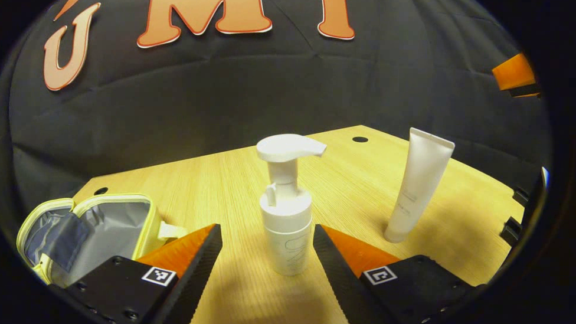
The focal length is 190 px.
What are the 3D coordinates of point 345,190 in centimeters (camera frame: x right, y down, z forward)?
(12.1, 6.8, 38.0)

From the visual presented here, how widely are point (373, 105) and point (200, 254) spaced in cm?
83.1

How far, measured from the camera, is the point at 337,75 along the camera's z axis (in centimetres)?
58.3

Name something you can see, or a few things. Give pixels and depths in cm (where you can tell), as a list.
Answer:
- pump bottle [285, 213]: 13.6 cm
- open suitcase [90, 228]
- tabletop [219, 184]: 43.6 cm

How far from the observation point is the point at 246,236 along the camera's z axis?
0.908ft

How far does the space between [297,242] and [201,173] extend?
415mm

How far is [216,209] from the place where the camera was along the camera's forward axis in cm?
34.8

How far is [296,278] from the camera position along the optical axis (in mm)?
199

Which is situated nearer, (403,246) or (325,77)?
(403,246)

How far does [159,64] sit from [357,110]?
0.719m

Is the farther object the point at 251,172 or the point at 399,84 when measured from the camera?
the point at 399,84

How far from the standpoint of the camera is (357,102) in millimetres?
680

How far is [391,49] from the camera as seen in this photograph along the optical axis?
1.990 ft

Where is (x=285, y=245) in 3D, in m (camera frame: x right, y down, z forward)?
(0.000, 0.087, 0.158)

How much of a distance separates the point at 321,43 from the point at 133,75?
585mm

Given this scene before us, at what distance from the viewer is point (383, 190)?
364mm

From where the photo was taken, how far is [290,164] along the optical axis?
125mm
